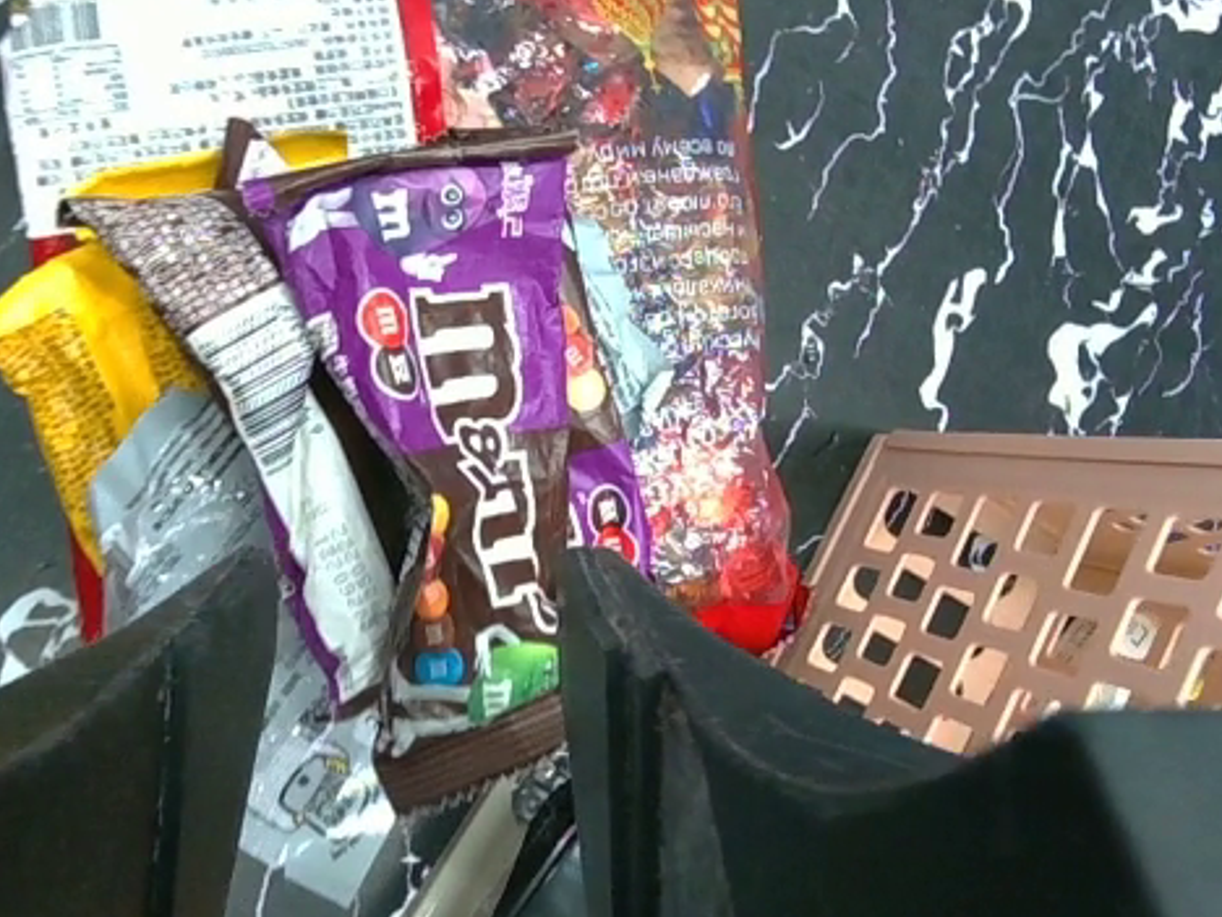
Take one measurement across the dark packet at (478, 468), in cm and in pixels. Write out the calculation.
Real size ≈ 11.7 cm
Opposite edges: (404, 151), (545, 754)
Apparent size = √((545 - 404)² + (754 - 151)²) = 619 px
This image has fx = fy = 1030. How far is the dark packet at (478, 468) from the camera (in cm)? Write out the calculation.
Depth = focal length × real size / apparent size = 1030 × 11.7 / 619 = 19.5 cm
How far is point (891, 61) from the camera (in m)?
0.344
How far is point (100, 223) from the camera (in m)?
0.188
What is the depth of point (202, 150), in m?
0.247
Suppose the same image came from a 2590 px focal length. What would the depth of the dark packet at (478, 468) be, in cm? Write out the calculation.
Depth = focal length × real size / apparent size = 2590 × 11.7 / 619 = 49.0 cm
